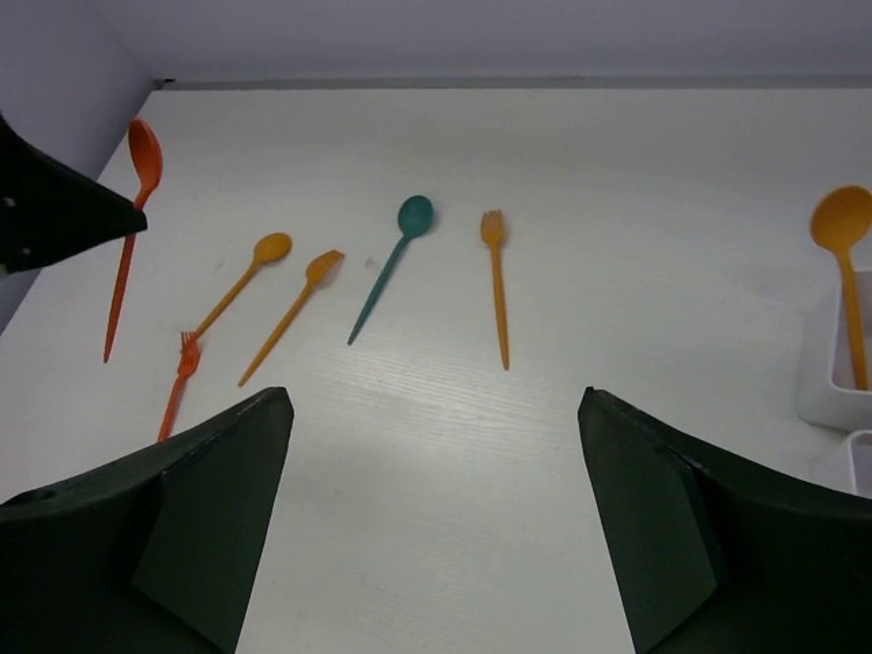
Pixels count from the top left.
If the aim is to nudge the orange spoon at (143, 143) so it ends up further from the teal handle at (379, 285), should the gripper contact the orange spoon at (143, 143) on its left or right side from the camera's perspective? right
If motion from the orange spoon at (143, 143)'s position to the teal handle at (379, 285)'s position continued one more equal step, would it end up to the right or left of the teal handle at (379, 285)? right
